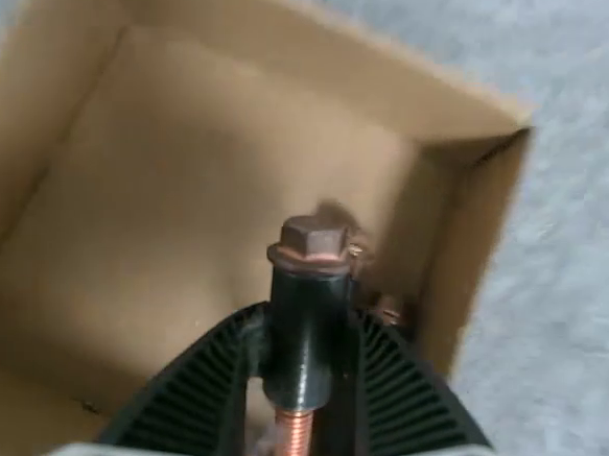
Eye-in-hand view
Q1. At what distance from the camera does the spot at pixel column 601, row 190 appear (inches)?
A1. approx. 7.9 inches

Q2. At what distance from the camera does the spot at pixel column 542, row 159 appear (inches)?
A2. approx. 8.0 inches

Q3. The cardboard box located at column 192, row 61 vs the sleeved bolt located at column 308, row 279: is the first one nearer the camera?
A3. no

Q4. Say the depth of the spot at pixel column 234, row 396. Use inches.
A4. approx. 3.6 inches

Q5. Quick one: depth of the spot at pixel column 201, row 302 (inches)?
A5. approx. 7.2 inches

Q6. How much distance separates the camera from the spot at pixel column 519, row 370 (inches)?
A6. approx. 7.3 inches

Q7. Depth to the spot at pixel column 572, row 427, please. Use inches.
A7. approx. 7.2 inches

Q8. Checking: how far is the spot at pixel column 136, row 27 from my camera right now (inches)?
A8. approx. 7.6 inches

